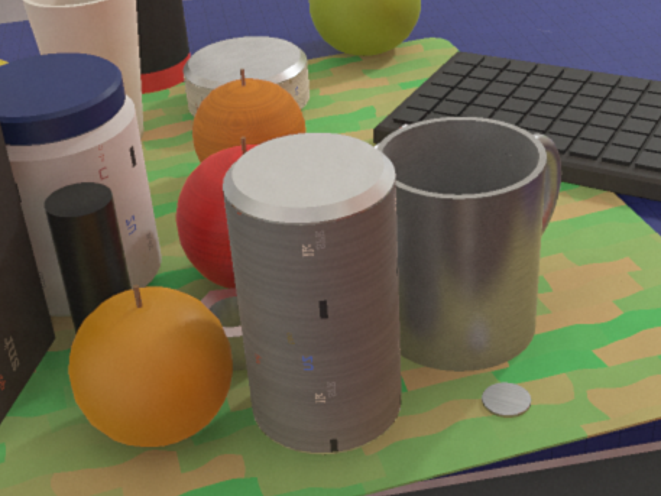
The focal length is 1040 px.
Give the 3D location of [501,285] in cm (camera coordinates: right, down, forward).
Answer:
(7.4, 1.6, 45.7)

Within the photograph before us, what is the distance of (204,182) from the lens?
1.664ft

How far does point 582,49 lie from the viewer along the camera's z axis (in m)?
0.777

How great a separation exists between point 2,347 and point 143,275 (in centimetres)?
9.5

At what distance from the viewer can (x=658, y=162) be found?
23.41 inches

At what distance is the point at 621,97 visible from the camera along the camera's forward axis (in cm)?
66.6

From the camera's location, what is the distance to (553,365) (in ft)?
1.574

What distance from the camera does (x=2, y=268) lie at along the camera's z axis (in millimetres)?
460

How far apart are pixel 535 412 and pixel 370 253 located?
0.394ft

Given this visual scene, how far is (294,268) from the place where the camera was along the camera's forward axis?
38.3 centimetres

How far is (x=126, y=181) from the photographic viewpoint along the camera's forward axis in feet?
1.665

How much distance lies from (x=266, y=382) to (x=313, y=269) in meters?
0.065

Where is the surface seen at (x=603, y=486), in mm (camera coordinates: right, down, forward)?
(393, 344, 1511)

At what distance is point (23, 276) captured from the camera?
48.0 cm

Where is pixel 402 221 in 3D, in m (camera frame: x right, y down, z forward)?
(0.031, -0.011, 0.448)
